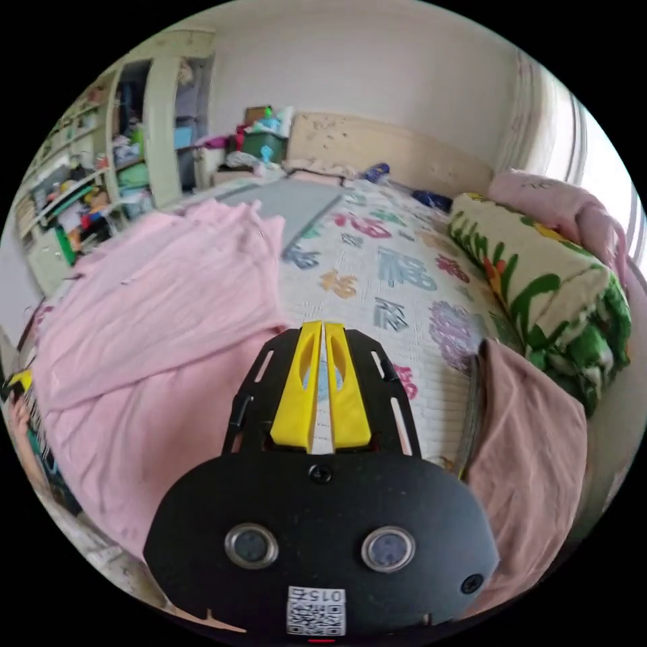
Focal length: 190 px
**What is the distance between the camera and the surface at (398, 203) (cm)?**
107.2

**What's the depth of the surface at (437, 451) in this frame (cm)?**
20.0

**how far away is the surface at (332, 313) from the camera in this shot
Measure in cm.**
32.9

